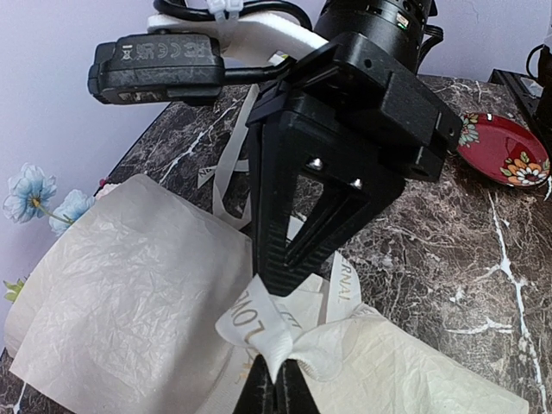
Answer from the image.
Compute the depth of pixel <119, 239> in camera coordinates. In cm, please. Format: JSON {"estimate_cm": 20.6}
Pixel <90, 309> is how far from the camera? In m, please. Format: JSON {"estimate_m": 0.170}
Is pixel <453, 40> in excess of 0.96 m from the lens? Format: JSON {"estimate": false}
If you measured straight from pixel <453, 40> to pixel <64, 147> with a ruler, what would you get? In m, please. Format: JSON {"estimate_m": 0.782}
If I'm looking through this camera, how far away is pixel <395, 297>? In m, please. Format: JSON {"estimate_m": 0.249}
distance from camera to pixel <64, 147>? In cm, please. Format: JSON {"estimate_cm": 41.4}
